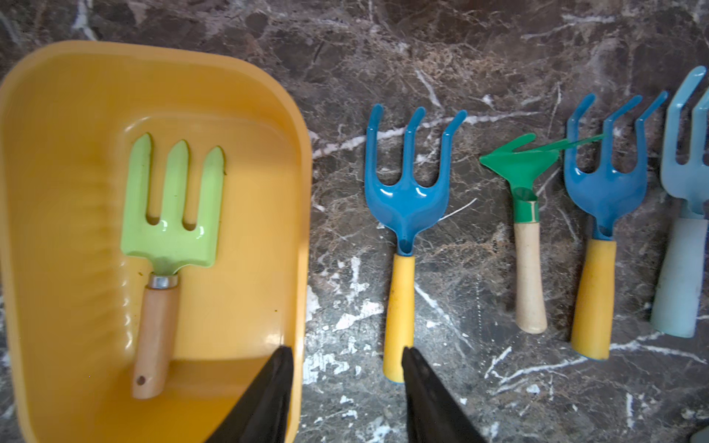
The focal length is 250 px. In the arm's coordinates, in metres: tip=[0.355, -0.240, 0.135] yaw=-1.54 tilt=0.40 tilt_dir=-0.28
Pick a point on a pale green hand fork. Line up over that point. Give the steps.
Pale green hand fork: pixel (173, 246)
Going straight down, the gripper lands at: (329, 269)
Error right in the picture ≈ -0.123 m
Error up in the picture ≈ 0.022 m
Picture right, in the arm's axes = (cos(yaw), sin(yaw)) = (cos(-1.54), sin(-1.54)) = (0.031, -1.000)
Picture up, in the arm's axes = (-sin(yaw), cos(yaw)) = (1.000, 0.031)
Move = error right × picture right + error up × picture up = -0.123 × (0.031, -1.000) + 0.022 × (1.000, 0.031) = (0.018, 0.124) m
Target = tip + move = (0.355, -0.240) + (0.018, 0.124) = (0.373, -0.116) m
Distance to move = √(0.018² + 0.124²) = 0.125 m
Lined up before moving (within 0.02 m)? 0.125 ≥ 0.02, so no
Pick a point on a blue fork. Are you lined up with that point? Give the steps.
Blue fork: pixel (407, 206)
Going straight down, the gripper lands at: (329, 269)
Error right in the picture ≈ 0.064 m
Error up in the picture ≈ 0.051 m
Picture right, in the arm's axes = (cos(yaw), sin(yaw)) = (cos(-1.54), sin(-1.54)) = (0.031, -1.000)
Picture up, in the arm's axes = (-sin(yaw), cos(yaw)) = (1.000, 0.031)
Move = error right × picture right + error up × picture up = 0.064 × (0.031, -1.000) + 0.051 × (1.000, 0.031) = (0.053, -0.062) m
Target = tip + move = (0.355, -0.240) + (0.053, -0.062) = (0.408, -0.302) m
Distance to move = √(0.053² + (-0.062)²) = 0.082 m
Lined up (within 0.02 m)? 0.082 ≥ 0.02, so no
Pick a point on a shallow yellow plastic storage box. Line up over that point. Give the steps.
Shallow yellow plastic storage box: pixel (85, 96)
Going straight down, the gripper lands at: (329, 269)
Error right in the picture ≈ -0.154 m
Error up in the picture ≈ 0.119 m
Picture right, in the arm's axes = (cos(yaw), sin(yaw)) = (cos(-1.54), sin(-1.54)) = (0.031, -1.000)
Picture up, in the arm's axes = (-sin(yaw), cos(yaw)) = (1.000, 0.031)
Move = error right × picture right + error up × picture up = -0.154 × (0.031, -1.000) + 0.119 × (1.000, 0.031) = (0.114, 0.158) m
Target = tip + move = (0.355, -0.240) + (0.114, 0.158) = (0.469, -0.082) m
Distance to move = √(0.114² + 0.158²) = 0.195 m
Lined up before moving (within 0.02 m)? 0.195 ≥ 0.02, so no
